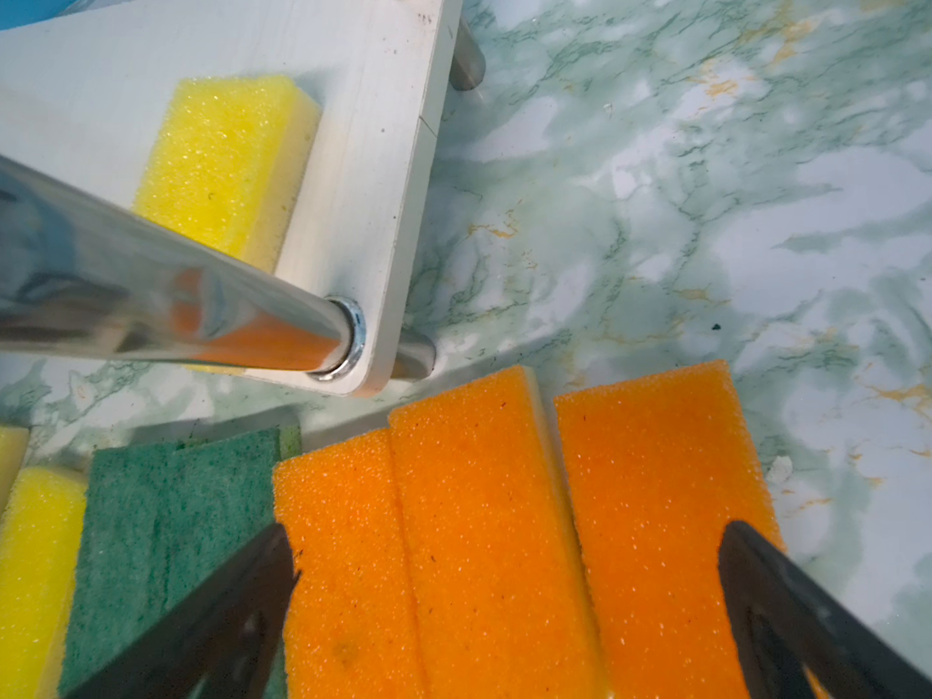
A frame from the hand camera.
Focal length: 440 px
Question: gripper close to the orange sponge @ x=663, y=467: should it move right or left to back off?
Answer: Left.

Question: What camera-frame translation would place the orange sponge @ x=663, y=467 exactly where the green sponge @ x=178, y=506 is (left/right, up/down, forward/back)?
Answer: Left by 231 millimetres, down by 46 millimetres and forward by 71 millimetres.

